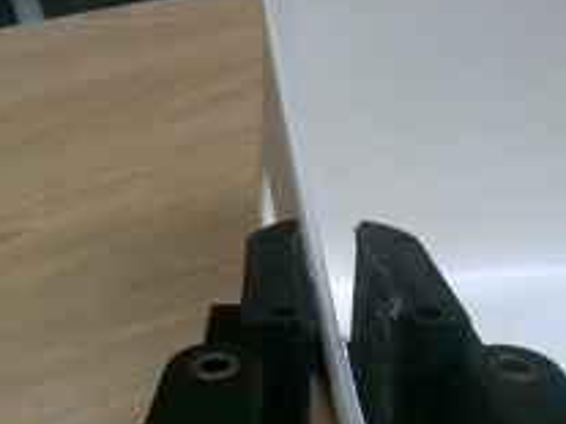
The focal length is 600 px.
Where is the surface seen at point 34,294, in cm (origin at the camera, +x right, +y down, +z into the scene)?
(-10.9, 3.6, 25.5)

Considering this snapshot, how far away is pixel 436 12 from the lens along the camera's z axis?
0.21 m

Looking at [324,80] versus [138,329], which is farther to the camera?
[138,329]

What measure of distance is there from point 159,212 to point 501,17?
0.17m

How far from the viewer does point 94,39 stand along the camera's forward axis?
40.7cm

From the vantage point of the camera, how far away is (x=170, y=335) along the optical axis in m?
0.24

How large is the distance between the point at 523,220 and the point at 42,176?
235 mm

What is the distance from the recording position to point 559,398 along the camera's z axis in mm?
65

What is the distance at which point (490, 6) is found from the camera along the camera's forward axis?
0.21 metres

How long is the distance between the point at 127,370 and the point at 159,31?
0.27m

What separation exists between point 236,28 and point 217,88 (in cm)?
7.7

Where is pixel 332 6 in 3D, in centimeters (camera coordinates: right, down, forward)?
(1.6, -6.7, 19.9)

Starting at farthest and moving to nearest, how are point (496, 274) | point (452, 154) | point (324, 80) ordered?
point (496, 274)
point (452, 154)
point (324, 80)

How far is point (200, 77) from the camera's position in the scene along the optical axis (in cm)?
38.0

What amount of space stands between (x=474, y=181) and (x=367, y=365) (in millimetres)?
174

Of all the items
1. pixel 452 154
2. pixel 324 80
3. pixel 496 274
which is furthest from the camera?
pixel 496 274

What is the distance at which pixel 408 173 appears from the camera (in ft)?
0.78

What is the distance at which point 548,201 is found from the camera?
0.25 metres

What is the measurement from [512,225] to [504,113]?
51 millimetres

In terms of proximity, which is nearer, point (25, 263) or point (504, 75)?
point (504, 75)

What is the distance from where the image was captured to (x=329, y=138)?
0.22 metres

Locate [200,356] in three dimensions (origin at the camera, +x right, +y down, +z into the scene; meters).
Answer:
(-0.010, 0.018, 0.073)

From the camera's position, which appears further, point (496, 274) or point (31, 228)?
point (31, 228)
